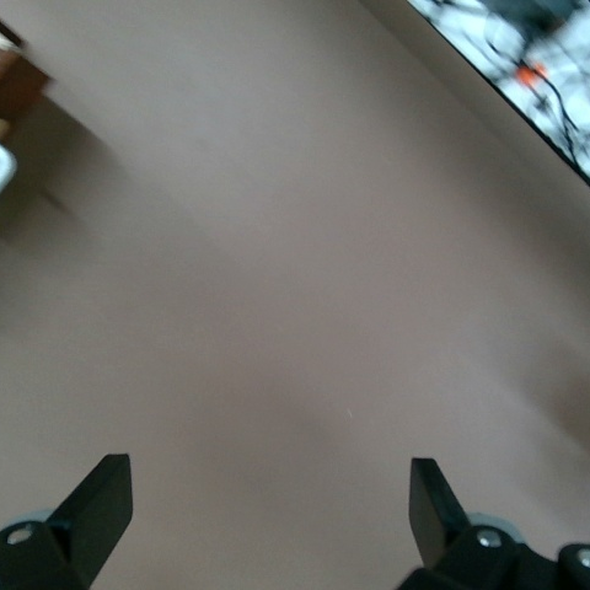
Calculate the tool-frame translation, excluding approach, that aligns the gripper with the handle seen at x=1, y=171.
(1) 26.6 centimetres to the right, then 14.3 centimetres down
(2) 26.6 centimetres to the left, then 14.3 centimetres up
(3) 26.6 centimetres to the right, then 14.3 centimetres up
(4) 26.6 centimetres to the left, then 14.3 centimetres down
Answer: 2
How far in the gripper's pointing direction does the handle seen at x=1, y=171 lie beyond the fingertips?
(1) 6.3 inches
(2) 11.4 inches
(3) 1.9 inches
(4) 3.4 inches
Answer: 2
